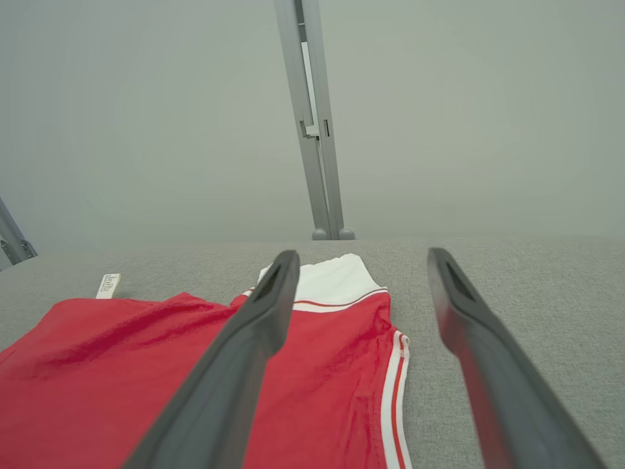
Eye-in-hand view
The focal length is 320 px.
- In the actual world, the spot at (234, 88) is how far from the garment located at (129, 370)?
- 589 mm.
- Less than 2000 mm from the camera: is that where the spot at (198, 51) is? Return a boolean.
- True
- Can you tell how far the spot at (363, 434) is from the camera?
- 217 mm.
